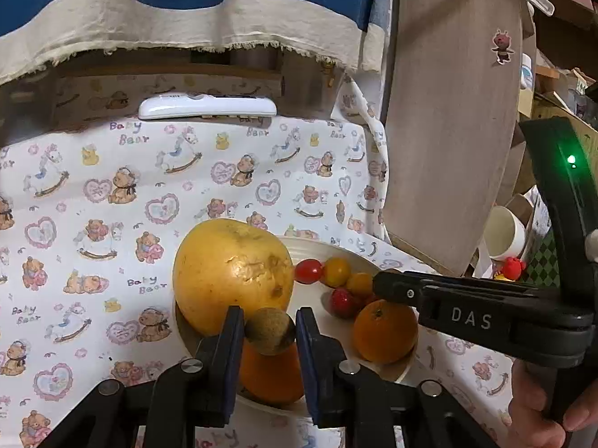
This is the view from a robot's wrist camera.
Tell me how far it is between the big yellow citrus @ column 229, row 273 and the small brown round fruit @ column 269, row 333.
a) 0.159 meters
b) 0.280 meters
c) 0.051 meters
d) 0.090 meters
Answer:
c
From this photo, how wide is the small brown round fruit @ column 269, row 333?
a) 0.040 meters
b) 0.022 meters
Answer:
b
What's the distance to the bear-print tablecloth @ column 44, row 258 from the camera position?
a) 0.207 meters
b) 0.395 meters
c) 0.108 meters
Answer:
a
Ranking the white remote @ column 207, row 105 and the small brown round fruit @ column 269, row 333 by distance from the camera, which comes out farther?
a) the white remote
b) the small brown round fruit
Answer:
a
